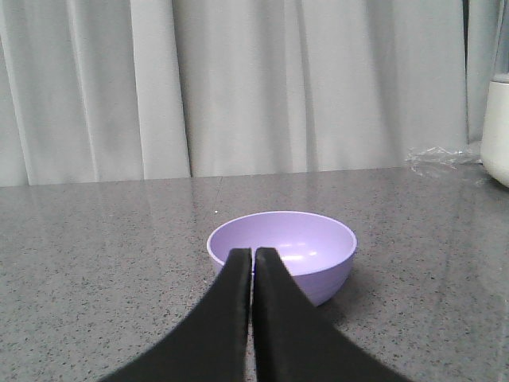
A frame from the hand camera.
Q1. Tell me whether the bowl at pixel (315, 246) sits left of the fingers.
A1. no

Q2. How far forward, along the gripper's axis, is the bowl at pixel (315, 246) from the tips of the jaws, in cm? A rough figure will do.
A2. 24 cm

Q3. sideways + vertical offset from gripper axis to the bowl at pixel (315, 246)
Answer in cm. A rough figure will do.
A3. 6 cm right and 14 cm down

